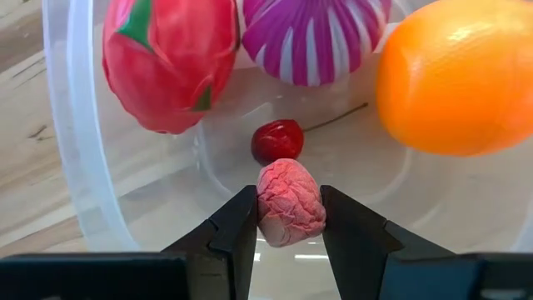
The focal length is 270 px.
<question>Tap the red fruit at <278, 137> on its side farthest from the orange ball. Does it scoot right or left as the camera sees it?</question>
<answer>Right.</answer>
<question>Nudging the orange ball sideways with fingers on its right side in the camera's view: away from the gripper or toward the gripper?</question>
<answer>Toward the gripper.</answer>
